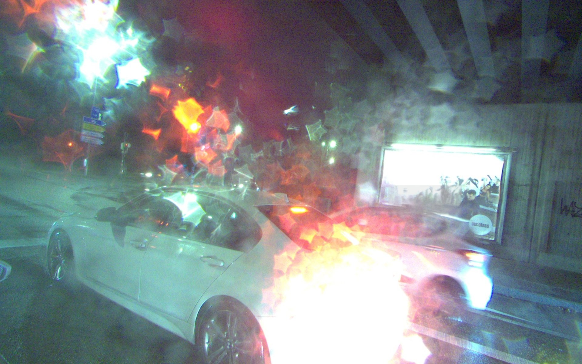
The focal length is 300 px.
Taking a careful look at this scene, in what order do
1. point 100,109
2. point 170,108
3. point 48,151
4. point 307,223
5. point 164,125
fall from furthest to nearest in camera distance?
point 170,108 → point 48,151 → point 164,125 → point 100,109 → point 307,223

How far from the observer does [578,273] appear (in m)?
8.19

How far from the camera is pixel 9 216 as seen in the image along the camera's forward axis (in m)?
7.19

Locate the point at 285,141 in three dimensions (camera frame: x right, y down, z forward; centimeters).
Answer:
(-62, -461, 2931)

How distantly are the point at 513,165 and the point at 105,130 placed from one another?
28.0m

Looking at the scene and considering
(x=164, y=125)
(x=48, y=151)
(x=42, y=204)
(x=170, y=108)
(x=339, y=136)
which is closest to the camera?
(x=42, y=204)

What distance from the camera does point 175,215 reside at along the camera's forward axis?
12.9 ft

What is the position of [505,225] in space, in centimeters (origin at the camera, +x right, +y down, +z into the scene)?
(641, 103, 898)

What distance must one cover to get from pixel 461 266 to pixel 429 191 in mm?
6327

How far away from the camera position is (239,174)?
69.4m

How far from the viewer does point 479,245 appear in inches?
164

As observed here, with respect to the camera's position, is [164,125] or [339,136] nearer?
[339,136]

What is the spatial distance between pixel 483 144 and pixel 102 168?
4893 centimetres

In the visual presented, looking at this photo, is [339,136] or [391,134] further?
[339,136]

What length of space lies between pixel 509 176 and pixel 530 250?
215 centimetres

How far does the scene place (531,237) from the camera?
879cm

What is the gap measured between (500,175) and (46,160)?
5242 cm

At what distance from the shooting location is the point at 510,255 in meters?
8.96

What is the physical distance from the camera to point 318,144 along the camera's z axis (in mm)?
37847

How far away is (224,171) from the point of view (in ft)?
216

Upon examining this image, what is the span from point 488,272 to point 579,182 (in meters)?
6.81

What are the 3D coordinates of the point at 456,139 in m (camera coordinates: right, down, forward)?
(5.38, -1.60, 9.81)

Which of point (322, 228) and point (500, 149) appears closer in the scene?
point (322, 228)
